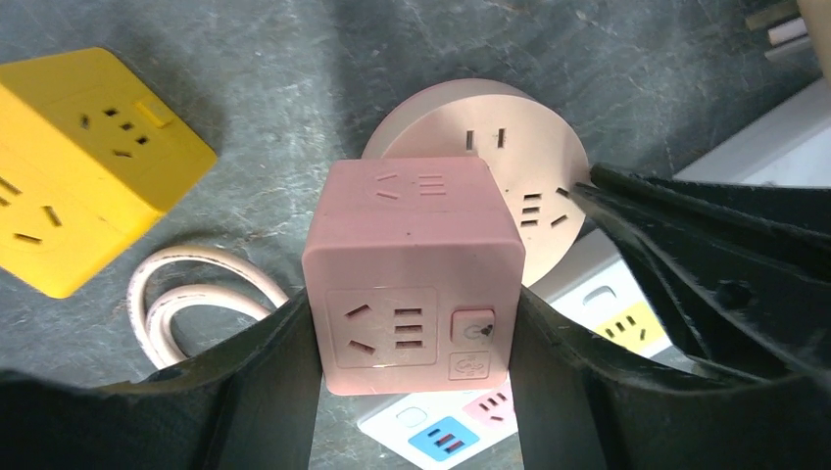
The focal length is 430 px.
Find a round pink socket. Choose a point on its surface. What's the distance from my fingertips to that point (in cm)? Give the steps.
Where the fingertips would meet: pixel (416, 289), depth ≈ 14.9 cm
Round pink socket: pixel (534, 148), depth ≈ 16.4 cm
Forward = object depth - fingertip depth = 16.4 - 14.9 = 1.5 cm
Right of the fingertips ≈ 4.5 cm
Down from the fingertips ≈ -5.3 cm
Straight-line distance = √(forward² + right² + down²) = √(1.5² + 4.5² + (-5.3)²) = 7.1 cm
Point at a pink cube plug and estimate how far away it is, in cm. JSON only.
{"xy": [412, 284], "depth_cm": 11.5}
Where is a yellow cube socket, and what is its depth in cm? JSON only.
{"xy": [88, 165], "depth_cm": 13.0}
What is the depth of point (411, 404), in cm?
24.2
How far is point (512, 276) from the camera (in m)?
0.115
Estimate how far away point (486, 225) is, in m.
0.115
